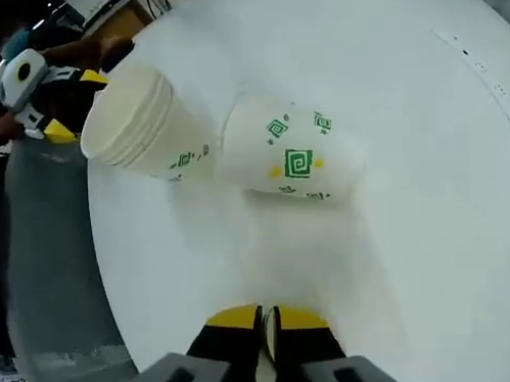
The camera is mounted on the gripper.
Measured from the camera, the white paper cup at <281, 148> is 119 millimetres away.
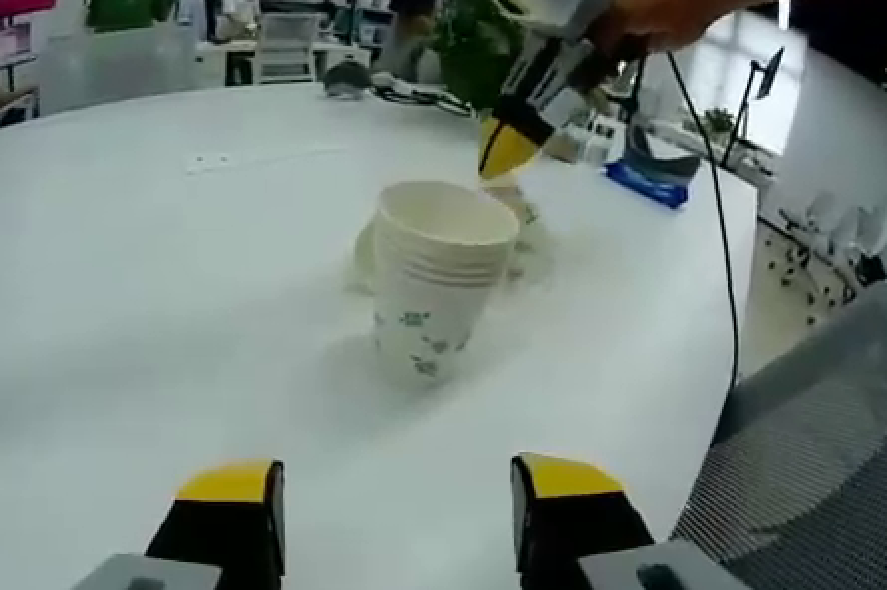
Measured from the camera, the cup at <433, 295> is 201 millimetres away.
